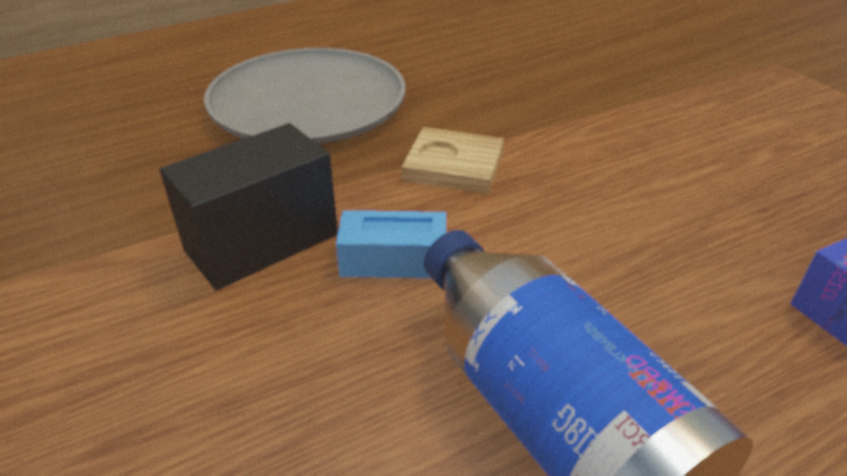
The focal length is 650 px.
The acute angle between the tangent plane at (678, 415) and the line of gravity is 87 deg.
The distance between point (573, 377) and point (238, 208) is 19.8cm.
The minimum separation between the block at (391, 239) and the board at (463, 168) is 6.0cm.
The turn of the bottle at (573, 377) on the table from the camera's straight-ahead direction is 31 deg.
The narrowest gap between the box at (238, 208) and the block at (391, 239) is 0.8cm.
